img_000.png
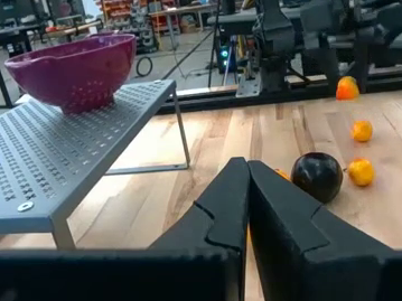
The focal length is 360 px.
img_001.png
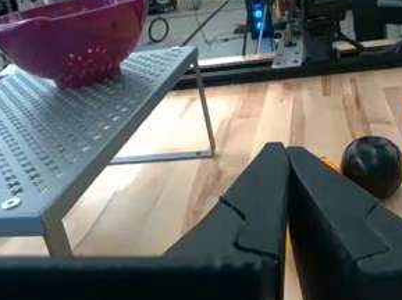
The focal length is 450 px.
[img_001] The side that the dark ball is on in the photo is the right.
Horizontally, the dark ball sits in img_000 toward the right.
